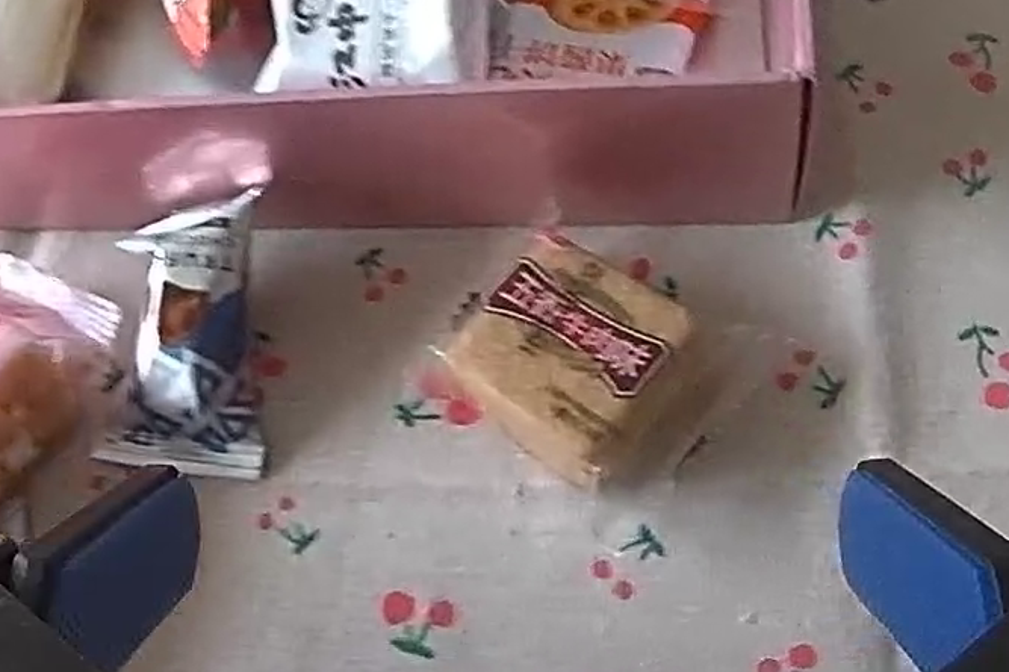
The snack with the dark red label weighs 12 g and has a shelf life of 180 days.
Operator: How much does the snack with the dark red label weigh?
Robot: The snack with the dark red label weighs 12 g.
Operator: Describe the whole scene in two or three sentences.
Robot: A light cloth printed with red cherries and green leaves covers the surface. A pink box holding packaged snacks is at the top, and more wrapped snacks lie on the cloth in front of it. A gripper's two blue-padded fingers reach in from the lower left and lower right.
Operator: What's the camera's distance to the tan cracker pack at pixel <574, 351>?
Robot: 0.198 m
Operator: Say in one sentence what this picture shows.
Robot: Several wrapped snacks sit on a cherry-patterned cloth in front of a pink box, with two blue-padded gripper fingers at the bottom of the view.
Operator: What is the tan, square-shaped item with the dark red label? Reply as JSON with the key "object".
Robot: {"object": "wrapped snack"}
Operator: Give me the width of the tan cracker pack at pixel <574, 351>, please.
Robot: 0.046 m
